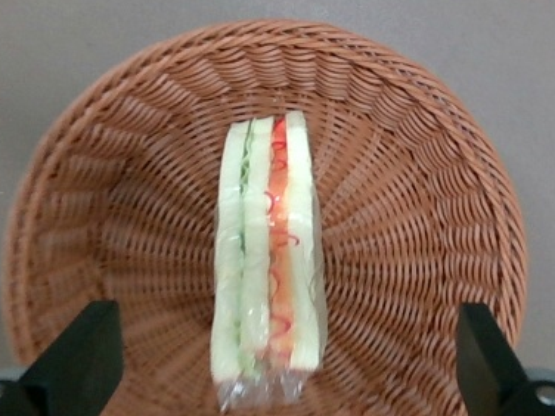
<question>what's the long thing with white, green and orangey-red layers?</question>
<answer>it's a sandwich wrapped in clear plastic.</answer>
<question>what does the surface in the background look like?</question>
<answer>it's a plain, smooth grey surface.</answer>
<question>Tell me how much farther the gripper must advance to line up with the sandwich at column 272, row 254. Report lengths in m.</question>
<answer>roughly 0.105 meters</answer>
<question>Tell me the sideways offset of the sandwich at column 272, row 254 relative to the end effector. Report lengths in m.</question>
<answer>0.017 meters to the left</answer>
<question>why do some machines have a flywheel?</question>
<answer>a flywheel stores spinning energy and helps keep the machine's speed steady.</answer>
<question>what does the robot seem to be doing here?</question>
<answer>picking up or placing packaged food</answer>
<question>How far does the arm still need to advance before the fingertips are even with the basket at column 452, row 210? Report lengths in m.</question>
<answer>roughly 0.192 meters</answer>
